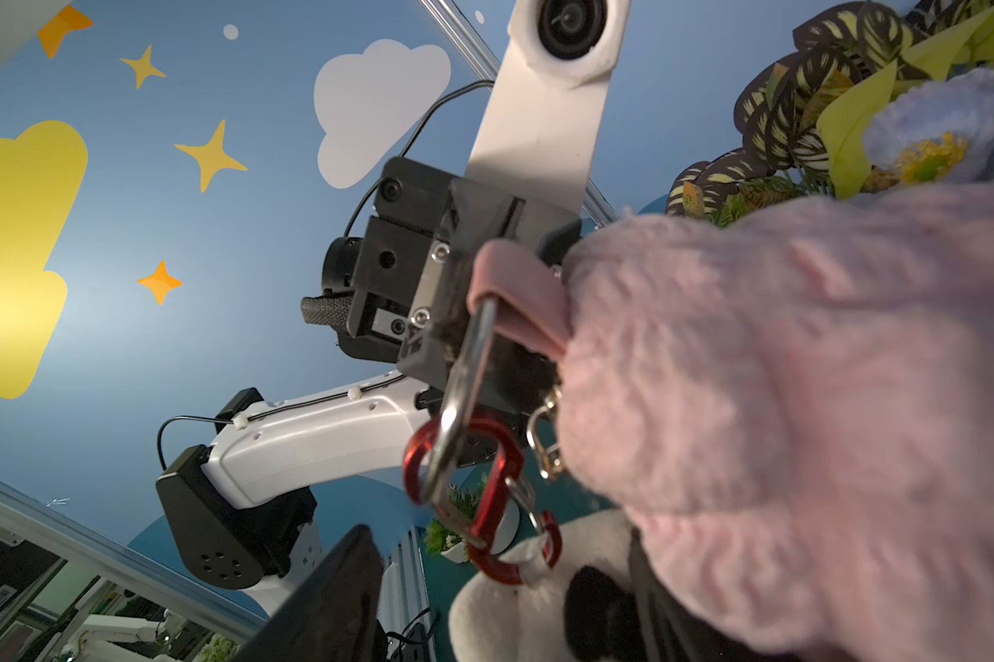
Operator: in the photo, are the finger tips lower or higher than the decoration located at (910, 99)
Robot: lower
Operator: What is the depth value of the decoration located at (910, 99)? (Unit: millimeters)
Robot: 178
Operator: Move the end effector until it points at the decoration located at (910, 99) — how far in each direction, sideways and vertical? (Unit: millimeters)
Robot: 184 right, 94 up
